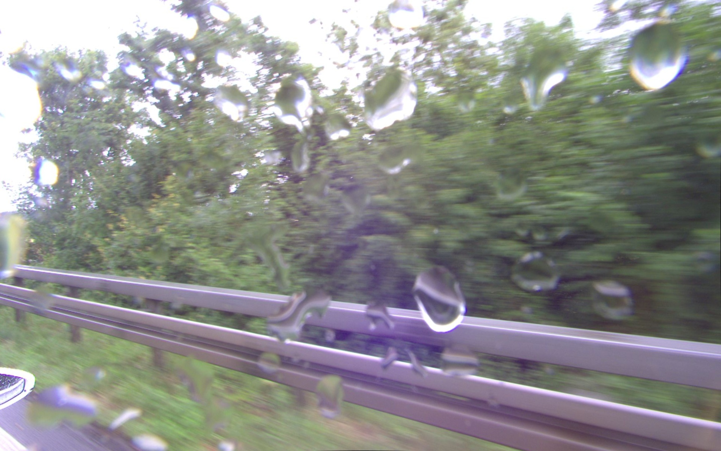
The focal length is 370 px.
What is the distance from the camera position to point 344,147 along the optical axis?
7.08 meters

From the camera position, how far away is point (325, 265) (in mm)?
6377

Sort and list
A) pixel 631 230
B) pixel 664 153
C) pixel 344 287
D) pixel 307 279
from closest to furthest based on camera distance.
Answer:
pixel 664 153
pixel 631 230
pixel 344 287
pixel 307 279

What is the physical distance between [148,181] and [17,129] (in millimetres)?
9726

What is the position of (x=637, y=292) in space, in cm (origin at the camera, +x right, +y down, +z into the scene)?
(271, 56, 361)

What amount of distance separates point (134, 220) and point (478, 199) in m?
6.54

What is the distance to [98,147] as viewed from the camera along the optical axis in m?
9.14

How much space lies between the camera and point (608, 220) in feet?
12.2

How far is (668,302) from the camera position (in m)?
3.49

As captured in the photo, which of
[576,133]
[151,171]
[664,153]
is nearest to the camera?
[664,153]

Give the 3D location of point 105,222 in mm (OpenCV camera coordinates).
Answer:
(-6108, -234, 8803)

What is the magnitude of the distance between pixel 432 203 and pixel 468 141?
3.08 ft

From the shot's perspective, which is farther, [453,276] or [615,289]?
[453,276]

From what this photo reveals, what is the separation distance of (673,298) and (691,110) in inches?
63.5

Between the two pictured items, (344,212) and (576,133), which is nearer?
(344,212)

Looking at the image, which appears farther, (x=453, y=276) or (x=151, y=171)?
(x=151, y=171)

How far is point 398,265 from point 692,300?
2941 millimetres

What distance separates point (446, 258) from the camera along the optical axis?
4980 millimetres

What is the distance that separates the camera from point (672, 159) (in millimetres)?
3654

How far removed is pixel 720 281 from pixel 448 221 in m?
2.75

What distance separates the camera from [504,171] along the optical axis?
5707mm

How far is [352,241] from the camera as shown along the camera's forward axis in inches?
217

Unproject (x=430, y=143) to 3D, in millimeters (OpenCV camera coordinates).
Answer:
(1173, -1451, 6219)
